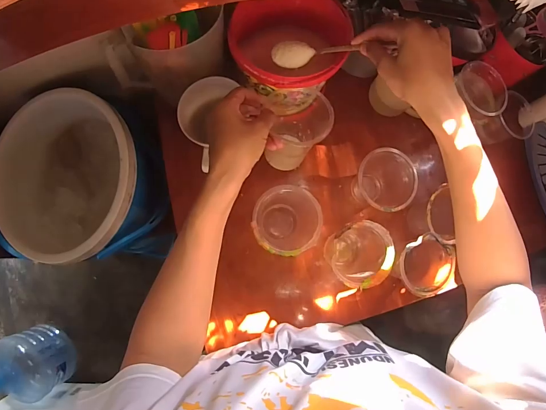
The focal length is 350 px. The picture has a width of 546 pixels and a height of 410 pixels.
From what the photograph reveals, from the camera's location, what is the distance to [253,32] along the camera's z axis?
459mm

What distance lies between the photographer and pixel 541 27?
0.458 m

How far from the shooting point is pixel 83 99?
1.807 feet

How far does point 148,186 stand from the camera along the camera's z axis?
0.657 m

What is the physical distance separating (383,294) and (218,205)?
35.6cm

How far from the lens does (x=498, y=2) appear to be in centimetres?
47.8

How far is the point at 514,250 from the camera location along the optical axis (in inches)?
11.76

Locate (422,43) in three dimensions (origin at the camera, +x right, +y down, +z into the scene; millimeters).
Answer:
(138, -148, 281)

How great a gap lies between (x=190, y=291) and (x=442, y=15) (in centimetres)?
45.0

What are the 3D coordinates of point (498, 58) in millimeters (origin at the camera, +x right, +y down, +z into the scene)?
(401, -255, 495)

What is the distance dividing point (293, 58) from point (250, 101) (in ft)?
0.239

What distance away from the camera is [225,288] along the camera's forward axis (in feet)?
1.779

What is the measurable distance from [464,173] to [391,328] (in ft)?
3.086

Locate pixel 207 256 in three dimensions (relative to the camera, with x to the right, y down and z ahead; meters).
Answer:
(-0.066, 0.052, 0.350)

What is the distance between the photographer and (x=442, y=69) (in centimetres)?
28.1

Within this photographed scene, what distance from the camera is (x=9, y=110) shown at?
516 mm

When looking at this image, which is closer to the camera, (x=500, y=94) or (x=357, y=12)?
(x=357, y=12)

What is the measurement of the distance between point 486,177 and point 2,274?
183.3 cm

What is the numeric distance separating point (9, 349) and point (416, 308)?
1496 mm
